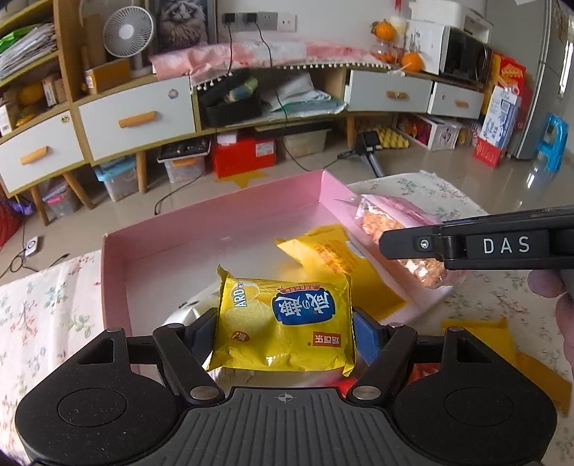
the point at (x=88, y=81) observed depth (m): 0.584
real distance the point at (x=171, y=286) to the point at (x=455, y=49) (m): 1.458
Distance (the point at (x=448, y=92), the point at (x=298, y=426)) (m): 1.474
estimated 3D distance, the point at (x=398, y=93) to the point at (x=433, y=122) (m): 0.339
